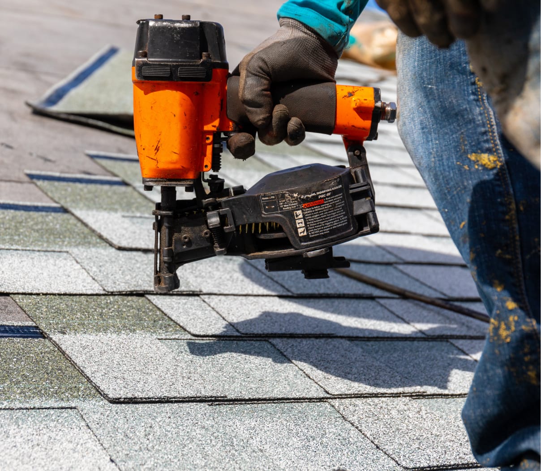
To grasp the brown work glove near [279, 67], the gripper must open about 91 mm.
Measured from the camera, the brown work glove near [279, 67] is 926 mm away.
The pneumatic roofing nailer near [195, 150] is approximately 253 mm in width.
Measured end to end, the rubber grip on tool near [295, 101] is approximately 105 mm.
